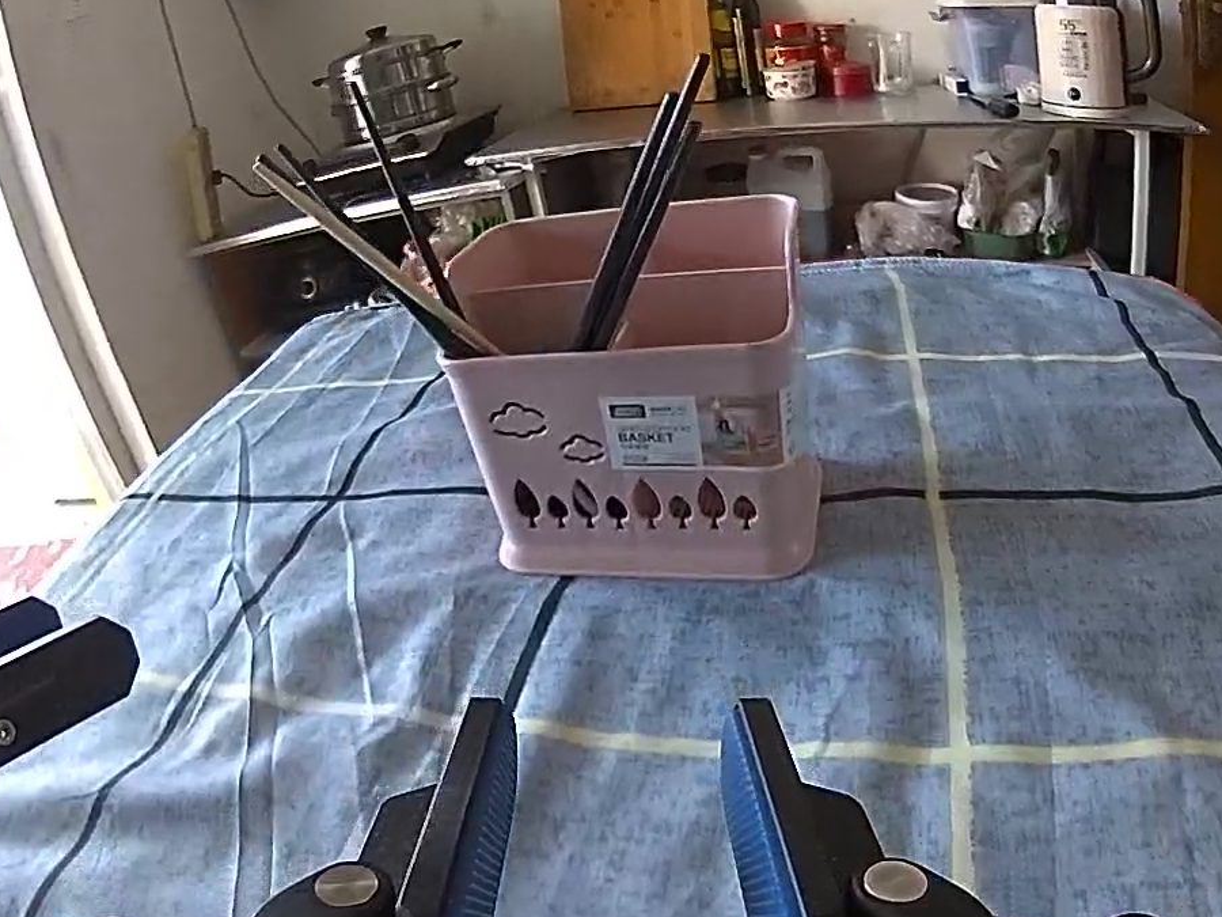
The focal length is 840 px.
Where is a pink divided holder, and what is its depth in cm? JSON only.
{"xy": [659, 453], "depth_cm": 33.8}
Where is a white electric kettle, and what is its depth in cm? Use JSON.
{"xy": [1081, 23], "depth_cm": 93.1}
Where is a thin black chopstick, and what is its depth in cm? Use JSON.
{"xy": [417, 231], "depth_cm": 34.2}
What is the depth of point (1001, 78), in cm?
120.6
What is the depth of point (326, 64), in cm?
167.3
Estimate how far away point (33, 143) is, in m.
1.103
